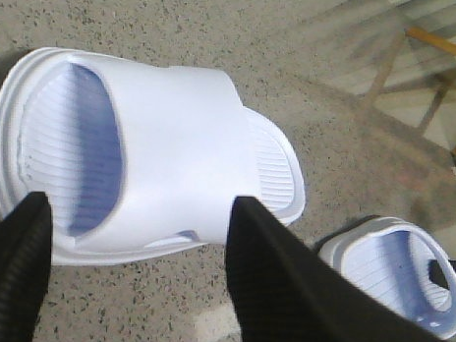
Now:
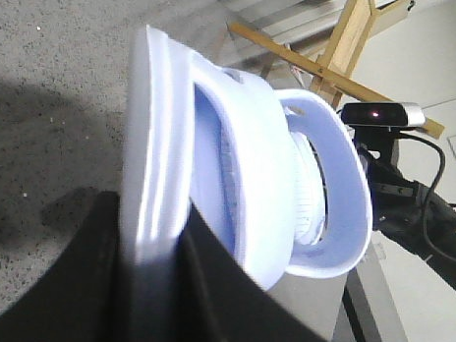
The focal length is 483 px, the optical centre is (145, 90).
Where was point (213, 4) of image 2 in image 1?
[391, 10]
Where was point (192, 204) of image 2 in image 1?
moved
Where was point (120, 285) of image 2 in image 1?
moved
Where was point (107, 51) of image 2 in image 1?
[298, 29]
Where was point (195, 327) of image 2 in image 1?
on the gripper
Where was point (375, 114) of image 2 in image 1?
out of view
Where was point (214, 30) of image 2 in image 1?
[392, 34]
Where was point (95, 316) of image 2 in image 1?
on the gripper
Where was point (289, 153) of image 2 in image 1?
out of view
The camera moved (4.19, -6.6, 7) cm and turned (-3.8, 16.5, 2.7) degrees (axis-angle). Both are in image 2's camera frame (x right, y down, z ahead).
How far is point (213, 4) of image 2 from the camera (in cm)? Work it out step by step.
In image 1: (391, 10)
Lens distortion: small
Corrected for the turn = (391, 10) rotated by (3.8, -16.5, -2.7) degrees = (232, -22)
Parallax in y = -22 - 4 = -26 px
Pixels from centre = -22 - 90 = -112 px
Depth = (focal length * move down - pixels from centre * move ahead) / parallax = (483 * (-6.6) - (-112) * 7) / (-26) = (-3187.8 - (-784)) / (-26) = -2403.8 / (-26) = 92.5 cm
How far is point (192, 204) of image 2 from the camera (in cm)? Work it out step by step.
In image 1: it moved, so can't triangulate
Depth ~ 10.5 cm
